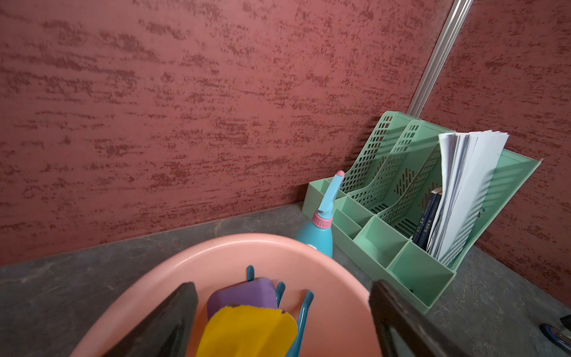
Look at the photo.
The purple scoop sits 13.2 cm from the gripper's fingertips.
